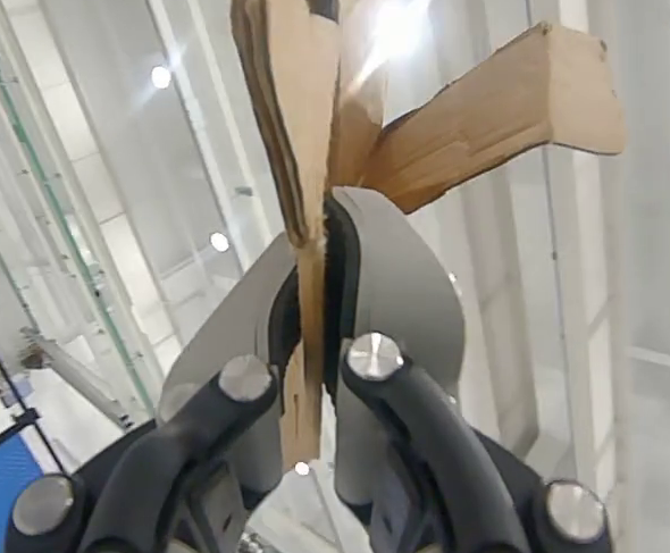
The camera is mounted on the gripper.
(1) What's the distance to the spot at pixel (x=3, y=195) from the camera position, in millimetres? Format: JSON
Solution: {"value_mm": 5107}
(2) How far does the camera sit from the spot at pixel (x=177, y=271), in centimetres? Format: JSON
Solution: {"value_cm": 593.6}
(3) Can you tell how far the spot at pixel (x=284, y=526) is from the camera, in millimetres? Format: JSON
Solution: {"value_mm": 6353}
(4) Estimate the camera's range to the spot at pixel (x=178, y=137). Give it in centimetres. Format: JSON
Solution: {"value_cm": 528.6}
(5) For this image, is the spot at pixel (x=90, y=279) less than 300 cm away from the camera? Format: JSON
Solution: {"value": false}
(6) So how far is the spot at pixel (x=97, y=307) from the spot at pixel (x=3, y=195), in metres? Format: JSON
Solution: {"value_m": 1.470}
